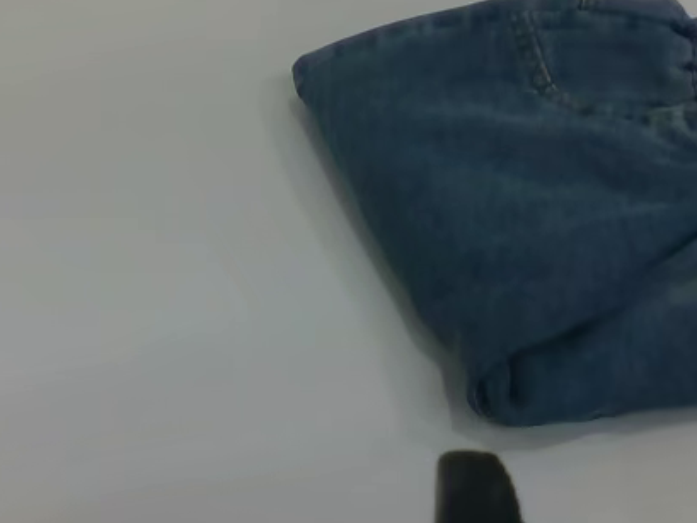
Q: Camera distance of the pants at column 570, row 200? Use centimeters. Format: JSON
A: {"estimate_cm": 52.0}
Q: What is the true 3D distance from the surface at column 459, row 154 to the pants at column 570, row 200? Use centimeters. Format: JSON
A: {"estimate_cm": 6.1}
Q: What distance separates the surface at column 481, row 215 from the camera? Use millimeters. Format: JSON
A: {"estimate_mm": 516}
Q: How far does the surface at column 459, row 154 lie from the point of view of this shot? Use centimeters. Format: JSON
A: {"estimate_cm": 53.8}
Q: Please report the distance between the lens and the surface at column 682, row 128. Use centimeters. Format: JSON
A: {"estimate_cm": 54.5}
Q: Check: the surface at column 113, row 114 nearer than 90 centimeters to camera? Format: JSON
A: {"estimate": true}
